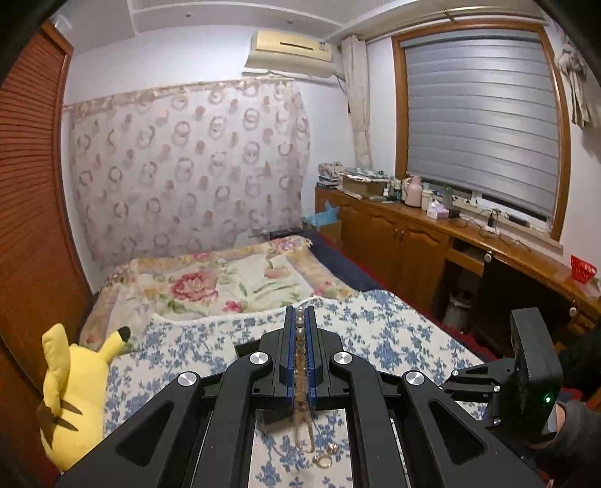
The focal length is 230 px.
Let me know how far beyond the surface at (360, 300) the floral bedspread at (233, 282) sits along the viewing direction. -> 0.59 m
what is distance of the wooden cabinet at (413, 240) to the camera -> 1.44 m
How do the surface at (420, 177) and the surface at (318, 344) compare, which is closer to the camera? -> The surface at (318, 344)
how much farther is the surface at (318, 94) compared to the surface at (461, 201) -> 0.57 m
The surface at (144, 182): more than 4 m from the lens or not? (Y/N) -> N
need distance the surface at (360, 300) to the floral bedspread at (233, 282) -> 0.77 m
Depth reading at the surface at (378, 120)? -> 1.89 m
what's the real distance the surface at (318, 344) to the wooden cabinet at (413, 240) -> 1.56 m
